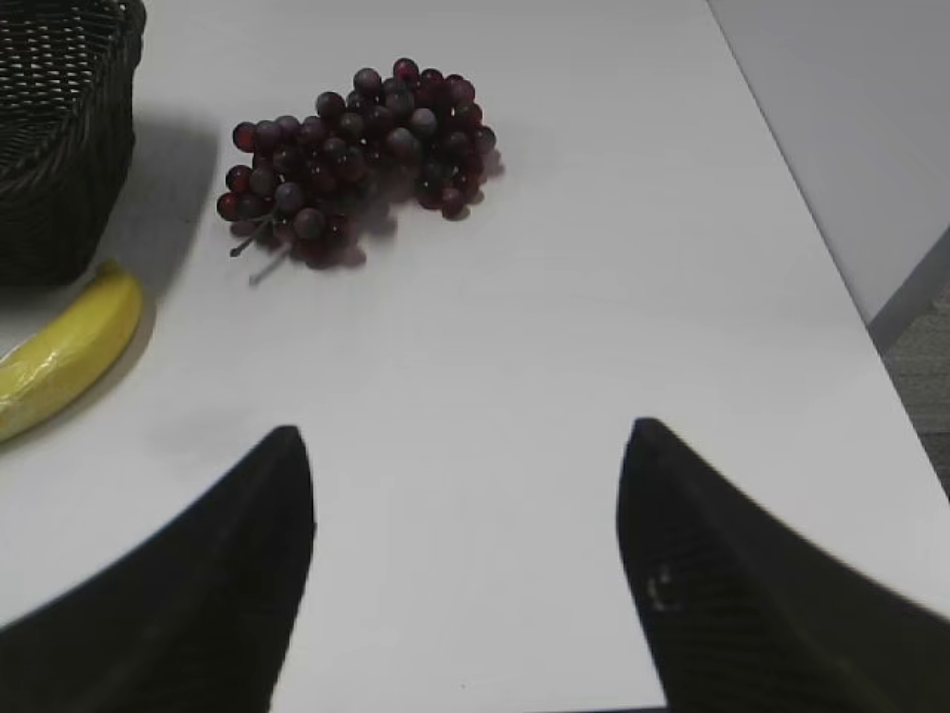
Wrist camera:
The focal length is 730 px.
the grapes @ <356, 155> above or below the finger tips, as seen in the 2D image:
above
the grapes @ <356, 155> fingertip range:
29.7 cm
